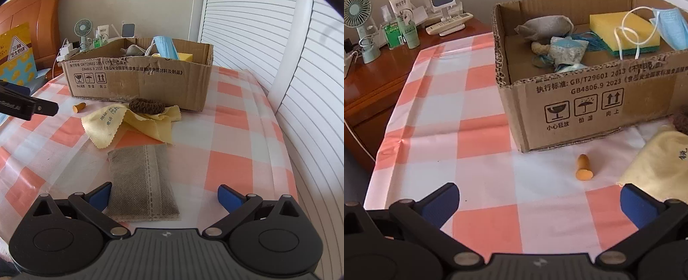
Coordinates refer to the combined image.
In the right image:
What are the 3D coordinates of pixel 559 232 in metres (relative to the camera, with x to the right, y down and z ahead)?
(0.031, 0.069, 0.173)

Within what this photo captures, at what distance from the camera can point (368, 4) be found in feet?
1.722

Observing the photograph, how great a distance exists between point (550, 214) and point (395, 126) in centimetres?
21.4

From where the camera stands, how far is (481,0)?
85.4cm

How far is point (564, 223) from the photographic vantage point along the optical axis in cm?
17.8

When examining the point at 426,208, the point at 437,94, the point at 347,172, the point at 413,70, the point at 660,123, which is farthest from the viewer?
the point at 347,172

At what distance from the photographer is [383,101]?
19.60 inches

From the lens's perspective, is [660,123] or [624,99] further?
[660,123]

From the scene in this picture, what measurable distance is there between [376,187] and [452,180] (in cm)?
8.8

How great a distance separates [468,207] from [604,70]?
15.4cm

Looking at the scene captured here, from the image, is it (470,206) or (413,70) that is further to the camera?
(413,70)

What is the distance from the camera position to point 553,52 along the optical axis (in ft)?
0.874

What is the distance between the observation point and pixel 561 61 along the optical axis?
0.817 ft

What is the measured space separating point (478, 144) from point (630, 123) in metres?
0.149

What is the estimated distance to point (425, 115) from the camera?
0.947 feet

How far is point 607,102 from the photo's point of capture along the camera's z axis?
0.636 ft

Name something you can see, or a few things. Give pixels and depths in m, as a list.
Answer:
- grey bag (546,27): 0.292 m
- cardboard box (626,102): 0.197 m
- yellow sponge (613,27): 0.274 m
- blue face mask (675,27): 0.186 m
- small patterned sachet (569,49): 0.260 m
- orange earplug (585,168): 0.196 m

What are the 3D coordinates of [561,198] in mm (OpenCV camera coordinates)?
(35, 47, 193)
